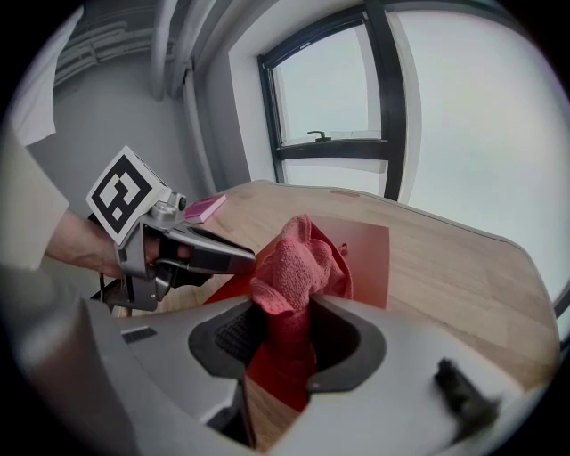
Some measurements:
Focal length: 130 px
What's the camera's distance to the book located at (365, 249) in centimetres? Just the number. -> 17.0
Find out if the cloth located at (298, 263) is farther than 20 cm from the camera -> No
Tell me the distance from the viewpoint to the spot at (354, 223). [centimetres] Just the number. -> 22.6
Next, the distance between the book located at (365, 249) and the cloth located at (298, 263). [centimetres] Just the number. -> 12.9
